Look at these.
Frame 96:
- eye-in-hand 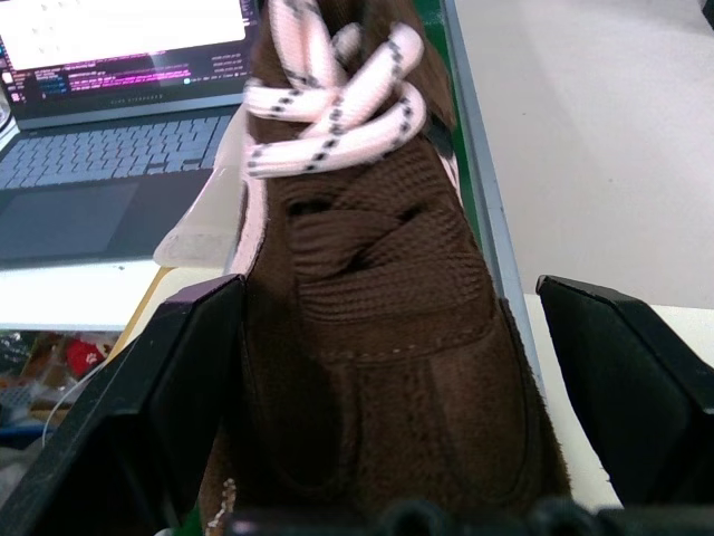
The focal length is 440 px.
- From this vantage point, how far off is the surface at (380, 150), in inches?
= 3.7
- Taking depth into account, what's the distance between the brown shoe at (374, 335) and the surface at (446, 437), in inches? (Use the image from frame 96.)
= 1.0
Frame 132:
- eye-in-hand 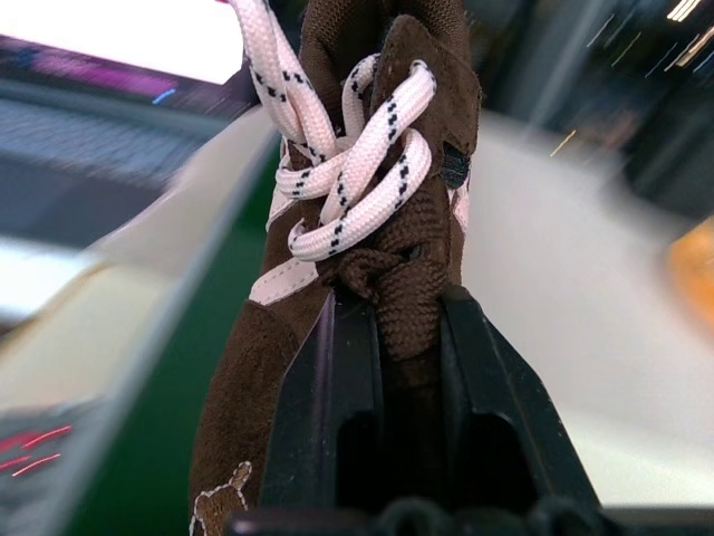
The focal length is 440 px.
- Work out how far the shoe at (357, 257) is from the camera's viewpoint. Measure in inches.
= 3.1
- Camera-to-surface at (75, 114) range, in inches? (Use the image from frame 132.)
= 17.6
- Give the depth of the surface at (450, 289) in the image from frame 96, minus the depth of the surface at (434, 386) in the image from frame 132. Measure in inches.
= 0.9
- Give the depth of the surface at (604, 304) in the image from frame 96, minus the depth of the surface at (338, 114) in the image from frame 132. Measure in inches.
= -0.8
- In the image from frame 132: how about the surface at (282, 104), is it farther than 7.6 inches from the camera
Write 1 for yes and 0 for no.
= 0
